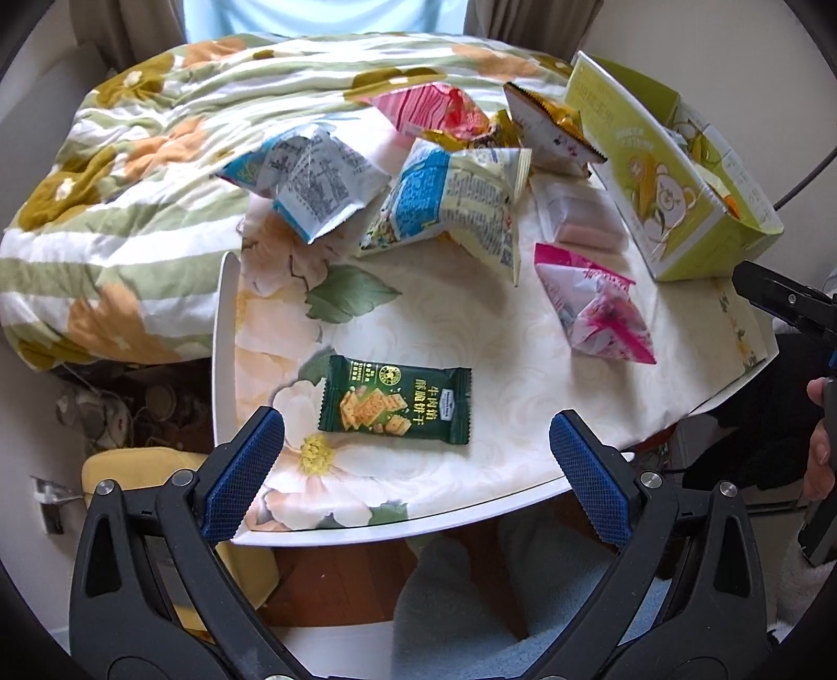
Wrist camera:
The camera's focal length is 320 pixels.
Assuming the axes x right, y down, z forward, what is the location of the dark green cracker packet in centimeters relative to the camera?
-0.1, 5.3, 20.3
